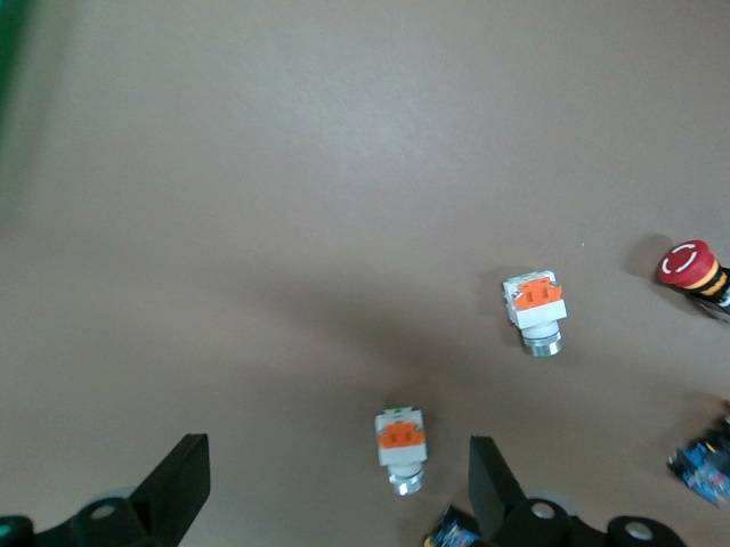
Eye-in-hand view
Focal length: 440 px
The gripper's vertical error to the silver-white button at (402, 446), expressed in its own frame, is 8.7 cm down.
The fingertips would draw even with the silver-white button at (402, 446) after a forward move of 17.8 cm.
